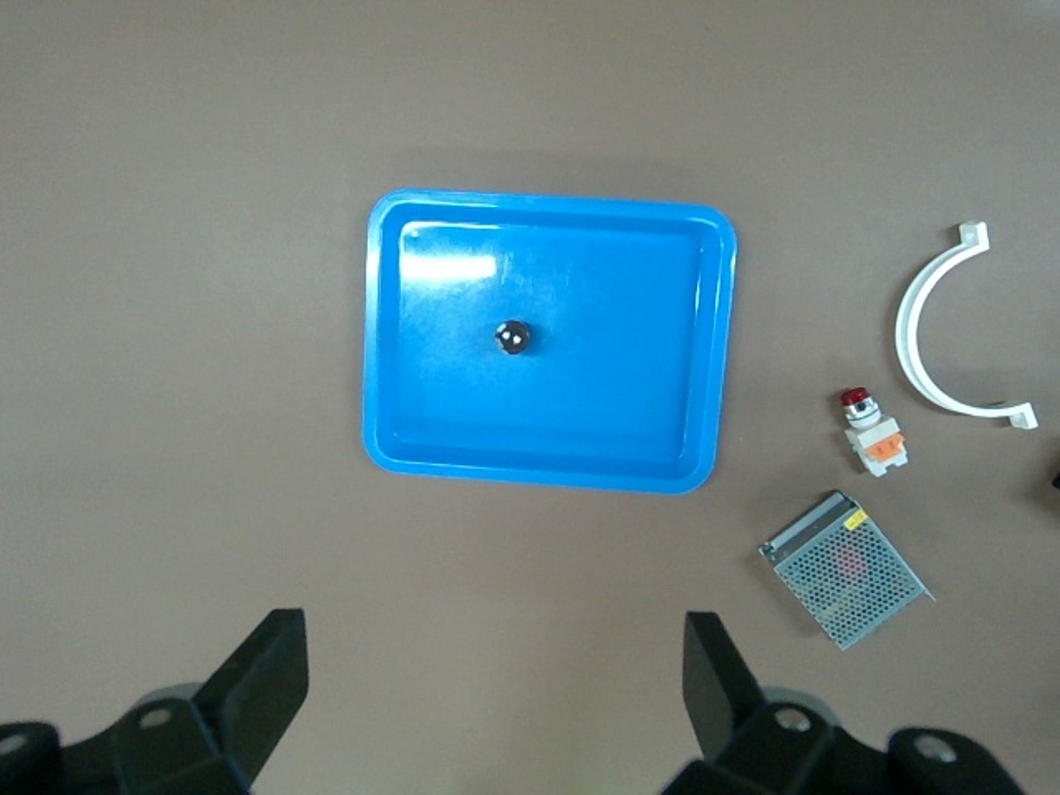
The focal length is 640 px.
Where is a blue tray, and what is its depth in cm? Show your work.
Location: (616, 285)
Opposite edges: (366, 325), (724, 352)
Apparent size = √((724 − 366)² + (352 − 325)²) = 359 px
Actual size ≈ 33.6 cm
Depth = focal length × actual size / apparent size = 640 × 33.6 / 359 = 59.9 cm
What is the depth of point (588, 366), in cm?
62.1
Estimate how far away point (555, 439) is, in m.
0.632
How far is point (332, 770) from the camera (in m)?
0.693
